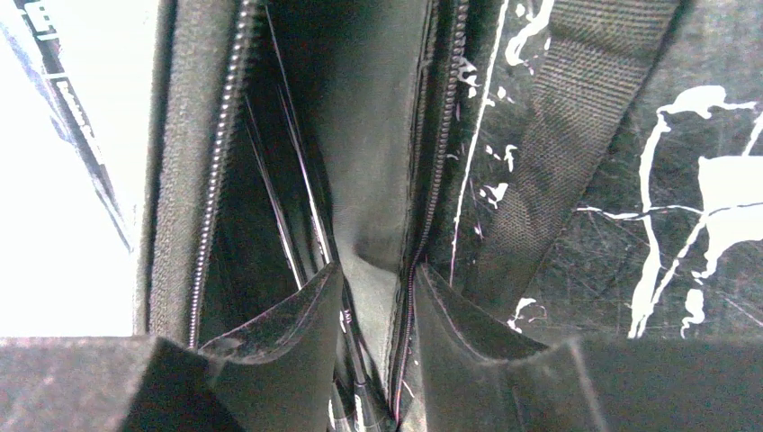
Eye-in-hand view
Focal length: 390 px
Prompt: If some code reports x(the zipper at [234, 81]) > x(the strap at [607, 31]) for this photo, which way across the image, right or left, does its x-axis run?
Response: Left.

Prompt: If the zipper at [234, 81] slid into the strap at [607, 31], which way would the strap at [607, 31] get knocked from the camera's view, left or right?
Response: Right.

